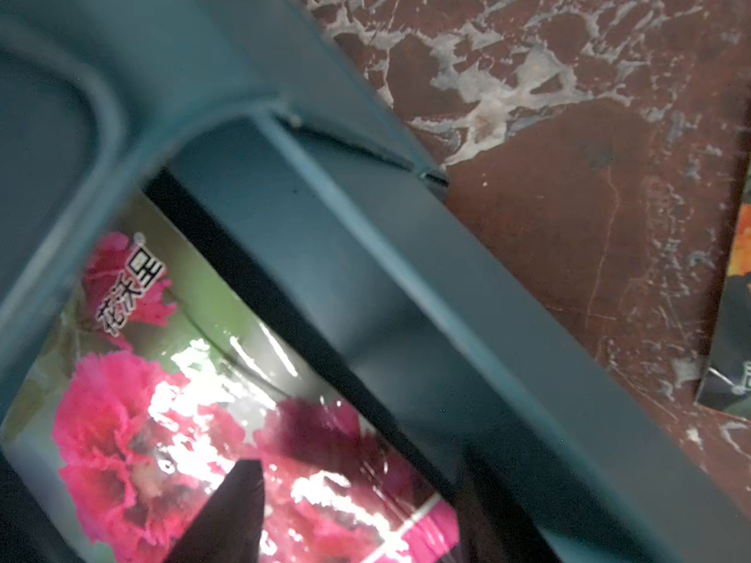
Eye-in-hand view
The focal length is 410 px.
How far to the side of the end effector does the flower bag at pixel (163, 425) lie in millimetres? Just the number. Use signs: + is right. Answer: -54
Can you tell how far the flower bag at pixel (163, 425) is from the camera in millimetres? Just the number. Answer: 112
